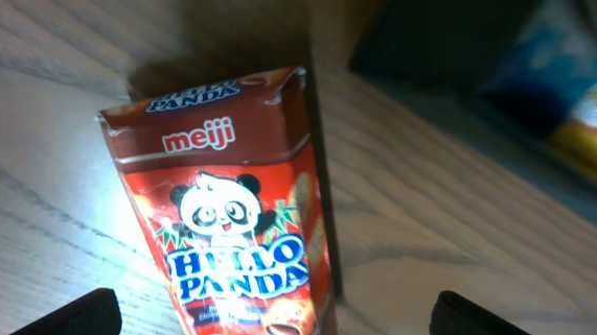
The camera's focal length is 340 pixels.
Measured against the claw, the red packet at (210, 142) lies left.
Looking down the gripper's axis, the fingertips are behind the red packet at (210, 142) by 4 cm.
